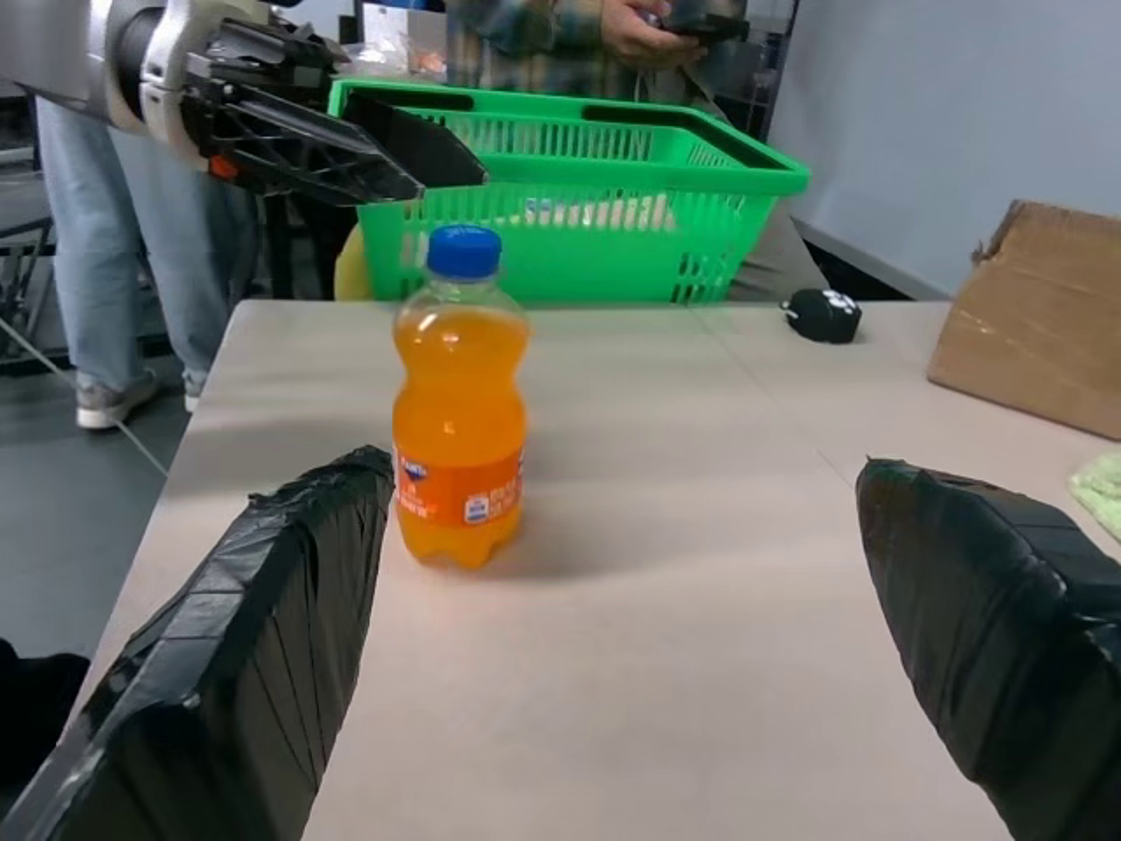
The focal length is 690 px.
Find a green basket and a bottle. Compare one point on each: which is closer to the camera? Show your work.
Green basket: at (648, 235), depth ≈ 60.7 cm
Bottle: at (461, 332), depth ≈ 28.7 cm
Comparison: 28.7 < 60.7
Closer to the camera: bottle
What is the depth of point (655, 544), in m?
0.348
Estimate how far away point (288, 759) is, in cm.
6.7
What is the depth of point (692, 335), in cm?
57.9
